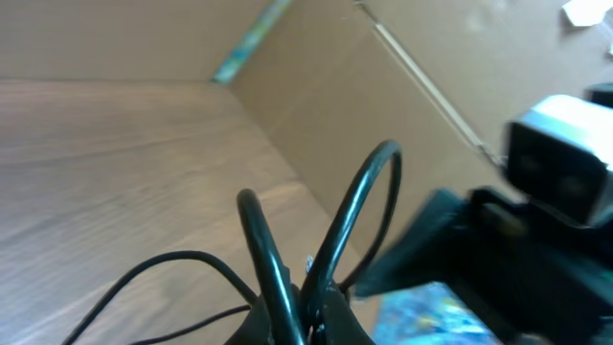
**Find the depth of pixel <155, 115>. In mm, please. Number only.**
678

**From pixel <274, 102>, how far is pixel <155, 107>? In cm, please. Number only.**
33.6

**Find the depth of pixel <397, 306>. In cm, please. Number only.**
93.4

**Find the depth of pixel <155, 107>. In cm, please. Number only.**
69.2

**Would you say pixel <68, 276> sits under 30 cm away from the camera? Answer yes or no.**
no

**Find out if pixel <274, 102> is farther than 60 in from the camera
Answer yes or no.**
no

